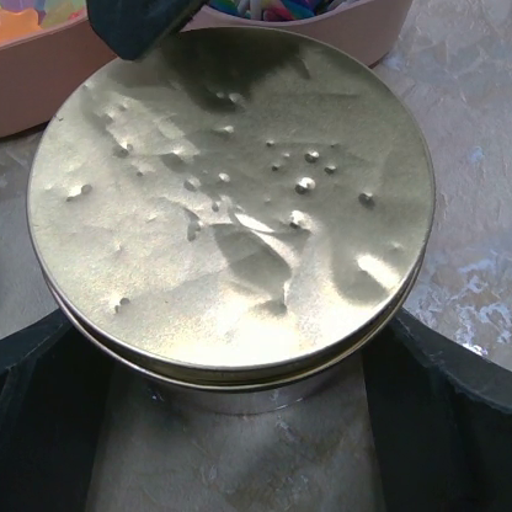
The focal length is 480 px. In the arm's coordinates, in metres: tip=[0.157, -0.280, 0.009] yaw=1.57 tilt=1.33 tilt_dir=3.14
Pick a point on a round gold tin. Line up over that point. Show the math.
Round gold tin: pixel (236, 198)
Spot straight below the gripper: (241, 299)
Gap right in the picture ~ 0.001 m
Gap up in the picture ~ -0.001 m
Picture right, in the arm's axes = (cos(yaw), sin(yaw)) = (cos(1.57), sin(1.57)) = (0.001, 1.000)
Picture up, in the arm's axes = (-sin(yaw), cos(yaw)) = (-1.000, 0.001)
Move = gap right * picture right + gap up * picture up = 0.001 * (0.001, 1.000) + (-0.001) * (-1.000, 0.001) = (0.001, 0.001) m
Goal = tip + move = (0.157, -0.280) + (0.001, 0.001) = (0.158, -0.279) m
Length of the move = sqrt(0.001**2 + 0.001**2) = 0.001 m
Lined up before moving (within 0.02 m)? 0.001 < 0.02, so yes
